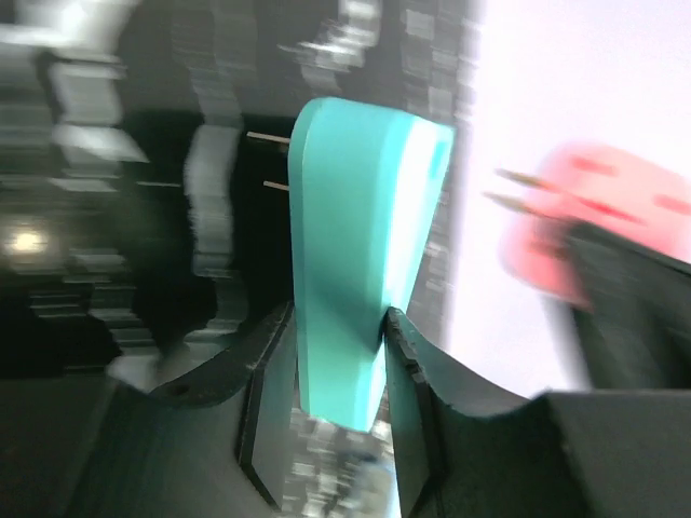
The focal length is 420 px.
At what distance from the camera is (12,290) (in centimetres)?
8.8

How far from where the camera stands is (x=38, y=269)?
0.092m

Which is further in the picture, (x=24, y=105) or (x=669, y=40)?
(x=669, y=40)

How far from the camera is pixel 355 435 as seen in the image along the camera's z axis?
277 mm

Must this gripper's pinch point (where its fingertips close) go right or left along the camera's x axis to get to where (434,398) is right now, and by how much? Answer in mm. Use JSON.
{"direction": "right", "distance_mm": 16}

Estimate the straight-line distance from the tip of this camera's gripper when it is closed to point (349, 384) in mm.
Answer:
28

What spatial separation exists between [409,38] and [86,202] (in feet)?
0.776

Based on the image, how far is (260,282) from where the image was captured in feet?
0.539

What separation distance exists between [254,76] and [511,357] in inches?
17.18

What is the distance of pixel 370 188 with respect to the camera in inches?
4.19

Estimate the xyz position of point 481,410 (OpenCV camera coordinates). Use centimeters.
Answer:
(1.9, 2.1, 6.0)

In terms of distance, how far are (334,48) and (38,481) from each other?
7.70 inches

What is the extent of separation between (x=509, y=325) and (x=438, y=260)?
0.432 feet

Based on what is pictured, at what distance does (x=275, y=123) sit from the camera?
159mm

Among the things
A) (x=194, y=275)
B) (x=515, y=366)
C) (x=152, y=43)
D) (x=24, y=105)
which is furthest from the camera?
(x=515, y=366)

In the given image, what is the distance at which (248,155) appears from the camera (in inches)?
5.83

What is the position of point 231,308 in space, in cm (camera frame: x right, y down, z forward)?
(-4.1, 1.6, 15.1)

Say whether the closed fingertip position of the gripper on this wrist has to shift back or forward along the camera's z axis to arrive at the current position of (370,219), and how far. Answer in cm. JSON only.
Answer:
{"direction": "back", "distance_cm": 3.8}

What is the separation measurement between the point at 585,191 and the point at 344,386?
0.414 ft

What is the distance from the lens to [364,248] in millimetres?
117

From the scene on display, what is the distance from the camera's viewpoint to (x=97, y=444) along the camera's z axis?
0.034 m

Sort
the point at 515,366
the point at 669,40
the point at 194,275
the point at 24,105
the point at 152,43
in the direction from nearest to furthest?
the point at 24,105, the point at 152,43, the point at 194,275, the point at 669,40, the point at 515,366

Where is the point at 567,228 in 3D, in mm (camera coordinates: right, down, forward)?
(86, -14, 163)

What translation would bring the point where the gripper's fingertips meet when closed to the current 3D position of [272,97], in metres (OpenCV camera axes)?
(-0.026, -0.081, 0.006)

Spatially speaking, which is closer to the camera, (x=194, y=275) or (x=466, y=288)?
(x=194, y=275)

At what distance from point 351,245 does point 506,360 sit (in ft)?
1.388

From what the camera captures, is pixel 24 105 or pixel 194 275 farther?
pixel 194 275
